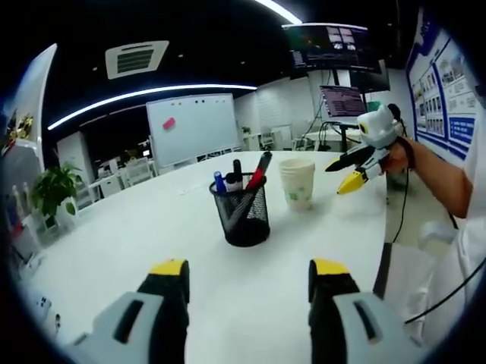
If someone subtracted the length of the paper cup located at (296, 171) from the length of the whiteboard located at (203, 129) and got a positive number, did they make an error?
(1) no
(2) yes
1

Would a sleeve tailored to the whiteboard located at (203, 129) be too loose on the paper cup located at (296, 171)?
(1) no
(2) yes
2

